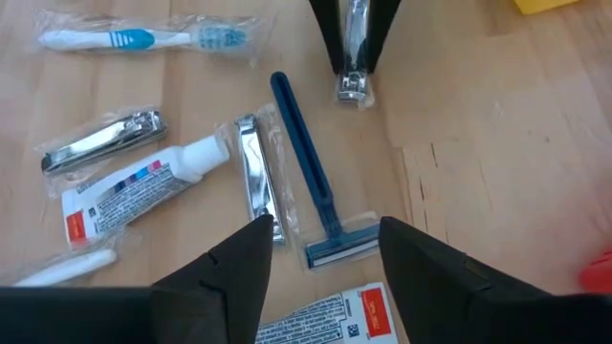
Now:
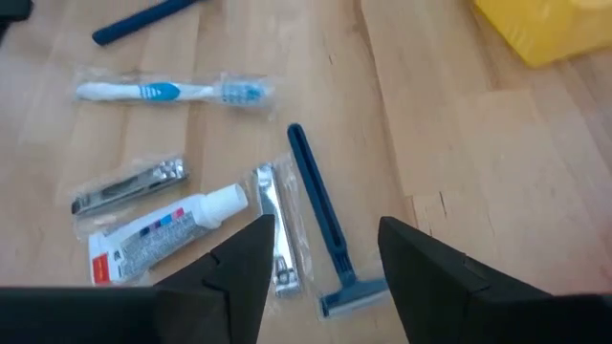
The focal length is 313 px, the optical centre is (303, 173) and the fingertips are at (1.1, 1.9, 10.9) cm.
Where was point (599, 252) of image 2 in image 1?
[590, 202]
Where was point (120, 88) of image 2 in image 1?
[89, 36]
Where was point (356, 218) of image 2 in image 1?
[342, 170]
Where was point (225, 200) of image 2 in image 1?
[205, 153]
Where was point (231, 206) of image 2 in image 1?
[213, 160]
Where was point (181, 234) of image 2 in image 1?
[158, 187]
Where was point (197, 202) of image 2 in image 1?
[175, 154]
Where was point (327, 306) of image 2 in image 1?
[312, 257]
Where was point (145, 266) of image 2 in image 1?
[122, 222]
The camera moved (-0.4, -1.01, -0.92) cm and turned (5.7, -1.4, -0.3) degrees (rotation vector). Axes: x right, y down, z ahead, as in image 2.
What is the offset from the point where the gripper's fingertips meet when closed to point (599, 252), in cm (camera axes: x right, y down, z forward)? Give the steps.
Match in image 1: (590, 202)
Lens distortion: small
Without the rotation = (590, 202) rotated by (-5.7, 1.4, 0.3) degrees = (609, 236)
Disparity in y = 236 − 252 = -16 px
Pixels from centre = 236 − 173 = 63 px
Depth = (focal length × move down − pixels from centre × move ahead) / disparity = (313 × (-1.01) − 63 × (-0.92)) / (-16) = (-316.13 − (-57.96)) / (-16) = -258.17 / (-16) = 16.1 cm
Right of the camera ≈ 15.4 cm
Down from the camera ≈ 4.1 cm
Offset = (right, down, depth) − fingertips = (15.4, 4.1, 16.1) − (1.1, 1.9, 10.9) = (14.3, 2.2, 5.2) cm
Between the fingers? no
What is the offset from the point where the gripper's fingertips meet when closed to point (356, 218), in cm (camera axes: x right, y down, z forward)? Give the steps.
Match in image 1: (342, 170)
Lens distortion: small
Without the rotation = (342, 170) rotated by (-5.7, 1.4, 0.3) degrees = (350, 201)
Disparity in y = 201 − 218 = -17 px
Pixels from centre = 201 − 173 = 28 px
Depth = (focal length × move down − pixels from centre × move ahead) / disparity = (313 × (-1.01) − 28 × (-0.92)) / (-17) = (-316.13 − (-25.76)) / (-17) = -290.37 / (-17) = 17.1 cm
Right of the camera = (x − centre x) × depth / focal length = (356 − 303) × 17.1 / 313 = 2.9 cm
Down from the camera = (y − centre y) × depth / focal length = (218 − 173) × 17.1 / 313 = 2.5 cm
Offset = (right, down, depth) − fingertips = (2.9, 2.5, 17.1) − (1.1, 1.9, 10.9) = (1.8, 0.6, 6.2) cm
Between the fingers? no
